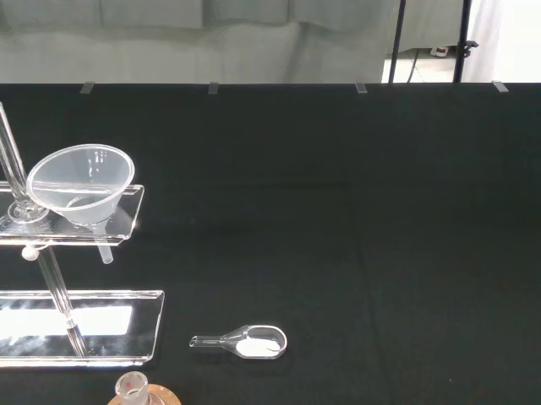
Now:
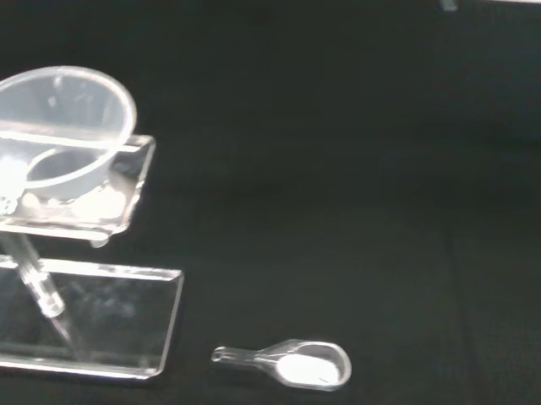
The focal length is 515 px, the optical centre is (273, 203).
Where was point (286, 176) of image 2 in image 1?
[238, 221]
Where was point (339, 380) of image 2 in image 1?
[279, 351]
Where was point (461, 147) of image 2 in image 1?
[366, 193]
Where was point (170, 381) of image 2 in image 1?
[159, 364]
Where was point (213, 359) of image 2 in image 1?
[190, 345]
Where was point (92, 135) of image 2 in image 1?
[106, 185]
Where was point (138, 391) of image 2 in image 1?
[135, 372]
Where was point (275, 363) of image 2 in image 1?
[235, 344]
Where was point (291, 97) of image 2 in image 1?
[239, 166]
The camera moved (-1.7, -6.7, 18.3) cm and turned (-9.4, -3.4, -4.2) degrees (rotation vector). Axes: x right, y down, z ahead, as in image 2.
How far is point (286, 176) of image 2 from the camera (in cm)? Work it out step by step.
Match in image 1: (238, 221)
Lens distortion: small
Without the rotation = (238, 221) rotated by (9.4, 3.4, 4.2) degrees = (270, 135)
Shift in y = 135 - 176 = -41 px
Pixels from centre = 135 - 203 = -68 px
Depth = (focal length × move down - pixels from centre × move ahead) / shift = (515 × (-6.7) - (-68) × 18.3) / (-41) = (-3450.5 - (-1244.4)) / (-41) = -2206.1 / (-41) = 53.8 cm
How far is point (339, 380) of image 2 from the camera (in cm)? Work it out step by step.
Match in image 1: (279, 351)
Lens distortion: small
Without the rotation = (279, 351) rotated by (9.4, 3.4, 4.2) degrees = (301, 264)
Shift in y = 264 - 380 = -116 px
Pixels from centre = 264 - 203 = 61 px
Depth = (focal length × move down - pixels from centre × move ahead) / shift = (515 × (-6.7) - 61 × 18.3) / (-116) = (-3450.5 - 1116.3) / (-116) = -4566.8 / (-116) = 39.4 cm
